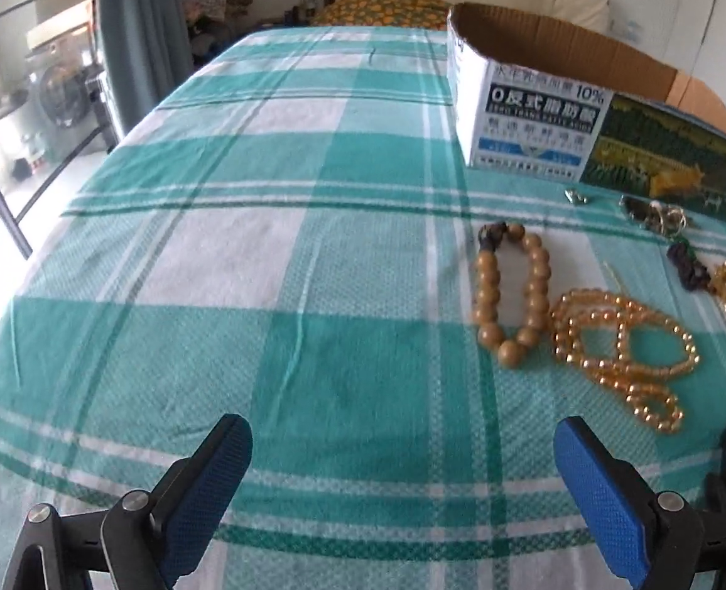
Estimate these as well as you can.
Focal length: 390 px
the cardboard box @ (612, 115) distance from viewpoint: 7.9 inches.
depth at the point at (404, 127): 11.5 inches.
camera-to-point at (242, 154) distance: 10.4 inches.
